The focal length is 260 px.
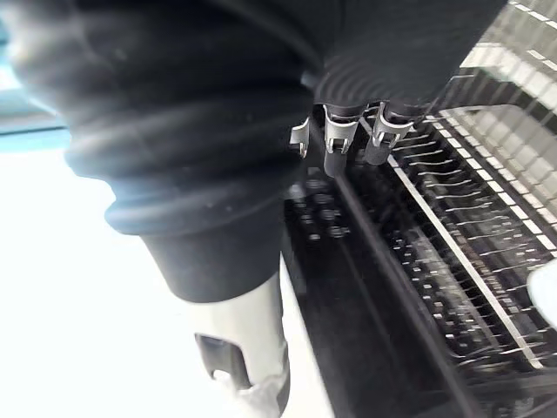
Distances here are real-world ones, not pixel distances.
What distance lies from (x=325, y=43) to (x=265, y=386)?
0.101m

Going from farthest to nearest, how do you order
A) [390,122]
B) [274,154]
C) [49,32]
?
[390,122], [274,154], [49,32]

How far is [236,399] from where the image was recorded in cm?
8.9

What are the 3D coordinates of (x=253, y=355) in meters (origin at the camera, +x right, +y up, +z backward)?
(-0.006, -0.042, -0.080)

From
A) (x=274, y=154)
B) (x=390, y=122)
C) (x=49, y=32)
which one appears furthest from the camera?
(x=390, y=122)

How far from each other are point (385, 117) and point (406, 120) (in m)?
0.013

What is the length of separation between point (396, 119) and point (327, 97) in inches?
3.77

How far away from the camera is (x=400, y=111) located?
15.3cm

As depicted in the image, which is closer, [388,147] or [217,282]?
[217,282]

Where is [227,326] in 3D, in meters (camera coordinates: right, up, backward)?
(-0.013, -0.030, -0.075)

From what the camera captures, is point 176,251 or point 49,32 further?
point 176,251

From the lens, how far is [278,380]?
0.291 feet

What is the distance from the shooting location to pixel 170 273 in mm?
68

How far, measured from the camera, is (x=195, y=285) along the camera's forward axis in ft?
0.225

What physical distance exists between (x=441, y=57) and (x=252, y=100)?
6.0 cm

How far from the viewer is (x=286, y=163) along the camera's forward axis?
64 mm

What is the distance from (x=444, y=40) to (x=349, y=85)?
0.083 feet

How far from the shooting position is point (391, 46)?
68mm

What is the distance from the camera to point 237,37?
0.152 feet

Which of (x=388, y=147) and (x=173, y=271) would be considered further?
(x=388, y=147)

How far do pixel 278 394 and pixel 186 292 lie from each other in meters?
0.052

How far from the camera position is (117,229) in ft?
0.205

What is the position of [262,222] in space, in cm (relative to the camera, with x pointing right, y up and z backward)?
(-0.2, -0.1, -6.5)
